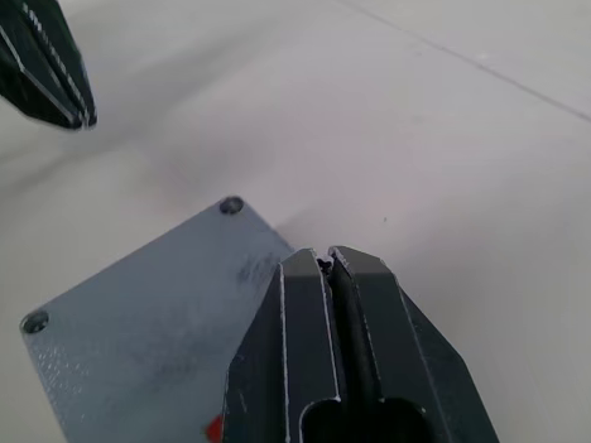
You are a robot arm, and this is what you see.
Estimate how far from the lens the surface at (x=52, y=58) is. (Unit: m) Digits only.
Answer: 0.124
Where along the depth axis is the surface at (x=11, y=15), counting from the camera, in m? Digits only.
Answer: 0.125
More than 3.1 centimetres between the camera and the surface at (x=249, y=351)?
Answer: yes
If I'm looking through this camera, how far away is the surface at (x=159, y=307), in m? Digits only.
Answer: 0.129
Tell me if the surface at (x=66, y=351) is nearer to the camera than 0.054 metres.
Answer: no
